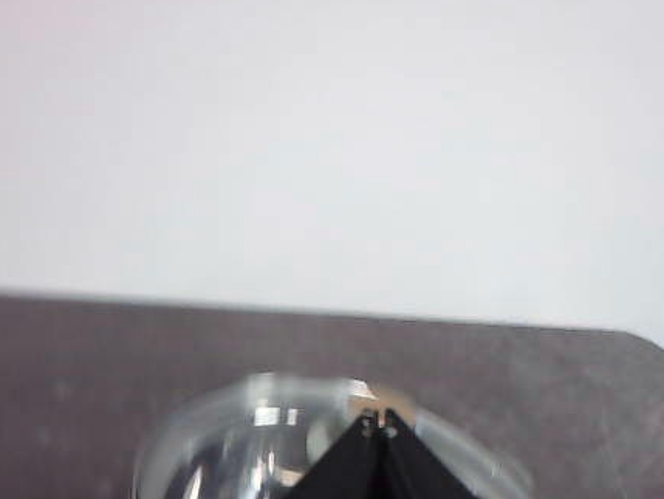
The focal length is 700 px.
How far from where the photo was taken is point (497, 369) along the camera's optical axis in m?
0.931

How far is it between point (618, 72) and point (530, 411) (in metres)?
0.511

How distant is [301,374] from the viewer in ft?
2.585

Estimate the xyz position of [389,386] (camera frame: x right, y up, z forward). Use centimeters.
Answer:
(6.7, -16.0, 81.0)

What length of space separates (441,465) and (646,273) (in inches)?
46.71

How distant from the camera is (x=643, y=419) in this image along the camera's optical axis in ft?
2.910

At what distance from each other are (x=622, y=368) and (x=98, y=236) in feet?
2.532

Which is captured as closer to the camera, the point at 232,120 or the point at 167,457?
the point at 167,457

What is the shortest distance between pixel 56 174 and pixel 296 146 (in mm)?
272

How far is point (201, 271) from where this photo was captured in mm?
895

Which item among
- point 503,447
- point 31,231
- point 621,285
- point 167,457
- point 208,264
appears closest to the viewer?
point 167,457

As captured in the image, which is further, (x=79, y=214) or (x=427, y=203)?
(x=427, y=203)

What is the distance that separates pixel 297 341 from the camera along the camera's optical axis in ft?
2.838

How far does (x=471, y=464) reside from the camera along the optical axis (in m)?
0.449

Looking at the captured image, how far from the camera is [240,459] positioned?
0.432m

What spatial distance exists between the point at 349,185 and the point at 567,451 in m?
0.424

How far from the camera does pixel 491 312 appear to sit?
3.547 ft

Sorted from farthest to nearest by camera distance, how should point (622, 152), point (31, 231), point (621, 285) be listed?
point (621, 285) > point (622, 152) > point (31, 231)

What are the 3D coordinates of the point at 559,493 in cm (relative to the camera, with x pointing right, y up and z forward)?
(22.9, -24.6, 68.4)

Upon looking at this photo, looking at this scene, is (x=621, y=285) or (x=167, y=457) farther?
(x=621, y=285)

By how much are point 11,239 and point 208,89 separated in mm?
272

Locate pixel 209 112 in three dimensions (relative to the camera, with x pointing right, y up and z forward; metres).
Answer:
(-0.139, 0.156, 0.828)

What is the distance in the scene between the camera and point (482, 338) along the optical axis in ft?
3.357
